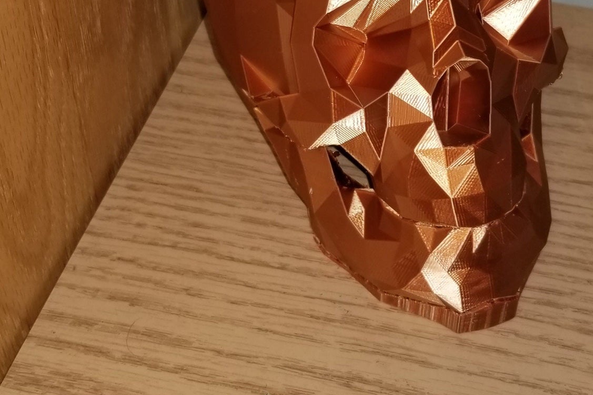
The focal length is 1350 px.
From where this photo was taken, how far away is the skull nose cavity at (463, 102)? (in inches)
approximately 16.3in
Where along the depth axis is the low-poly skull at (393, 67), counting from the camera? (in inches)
approximately 16.1in
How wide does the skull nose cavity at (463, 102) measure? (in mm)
approximately 18mm
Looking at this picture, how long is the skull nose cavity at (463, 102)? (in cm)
approximately 2.6cm
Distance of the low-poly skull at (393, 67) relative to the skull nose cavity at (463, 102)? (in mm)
approximately 25mm
